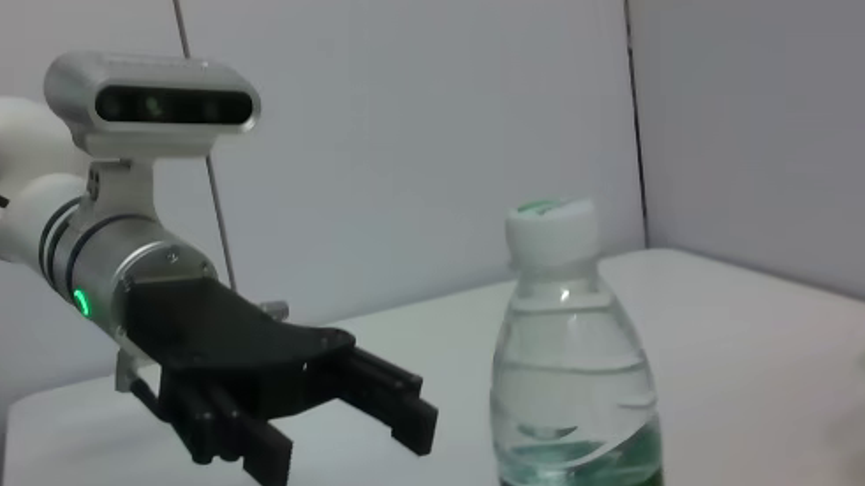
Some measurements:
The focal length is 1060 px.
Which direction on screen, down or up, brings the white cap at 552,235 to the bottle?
down

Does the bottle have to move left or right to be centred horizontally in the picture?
left

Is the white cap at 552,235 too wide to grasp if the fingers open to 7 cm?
No

